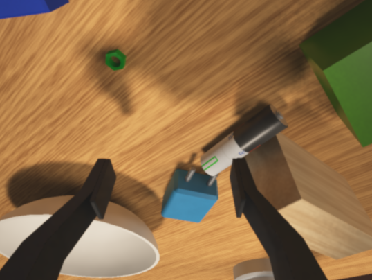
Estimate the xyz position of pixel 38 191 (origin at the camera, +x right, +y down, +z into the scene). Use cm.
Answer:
(-14.1, 4.9, 22.1)

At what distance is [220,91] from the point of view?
135 mm

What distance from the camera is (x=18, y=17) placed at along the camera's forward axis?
0.359 feet

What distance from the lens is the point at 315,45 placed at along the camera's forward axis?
104 millimetres

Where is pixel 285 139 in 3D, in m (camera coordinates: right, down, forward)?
(0.071, -0.001, 0.153)

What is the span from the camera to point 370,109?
105mm

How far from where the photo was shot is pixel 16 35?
11.6cm

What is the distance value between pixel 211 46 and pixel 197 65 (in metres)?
0.01

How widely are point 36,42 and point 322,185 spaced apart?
0.627ft

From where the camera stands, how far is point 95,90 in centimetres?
13.8

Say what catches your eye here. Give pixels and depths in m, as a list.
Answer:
- plug (189,196): 0.176 m
- battery (244,139): 0.141 m
- block (313,198): 0.122 m
- bowl (94,247): 0.282 m
- nut (112,62): 0.122 m

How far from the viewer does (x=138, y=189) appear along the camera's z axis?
21.5 centimetres

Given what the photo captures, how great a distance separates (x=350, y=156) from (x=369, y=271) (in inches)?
12.97

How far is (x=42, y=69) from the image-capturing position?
5.09 inches
